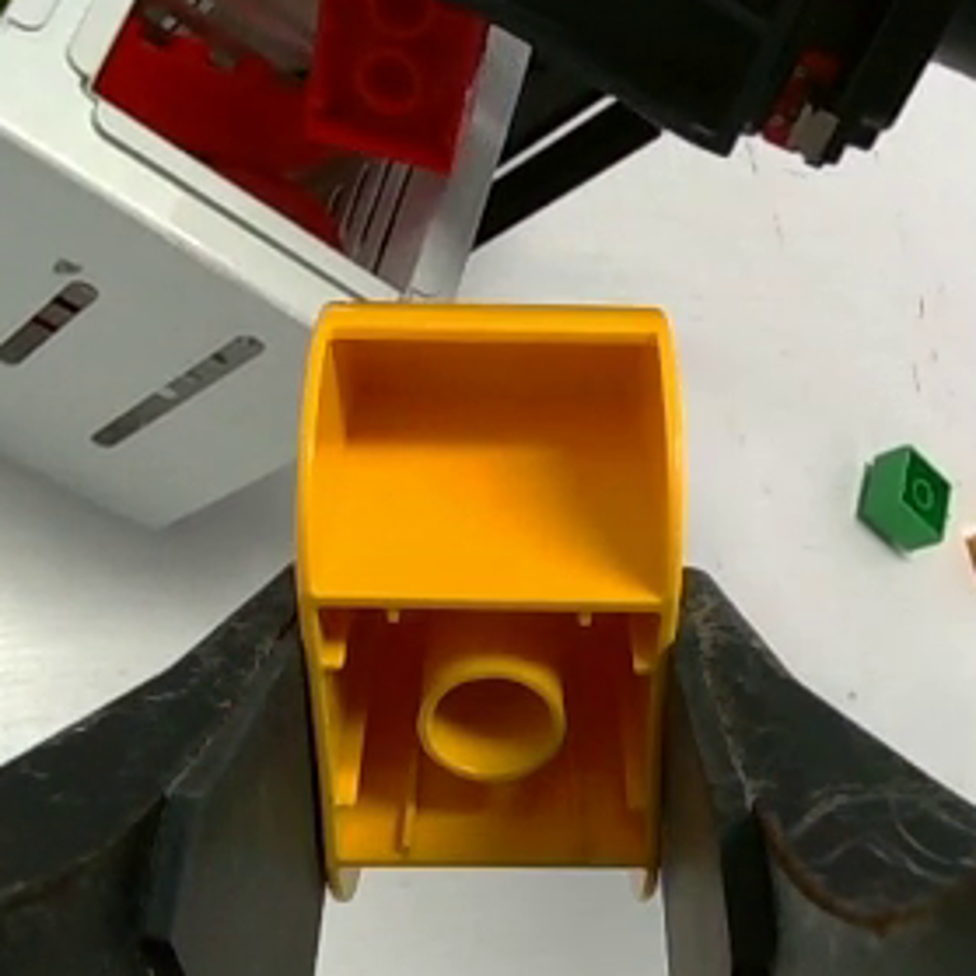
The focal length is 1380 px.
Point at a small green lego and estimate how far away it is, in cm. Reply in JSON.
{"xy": [907, 498], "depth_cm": 58.3}
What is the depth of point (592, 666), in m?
0.134
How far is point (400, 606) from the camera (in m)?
0.122
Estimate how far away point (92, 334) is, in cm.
28.7
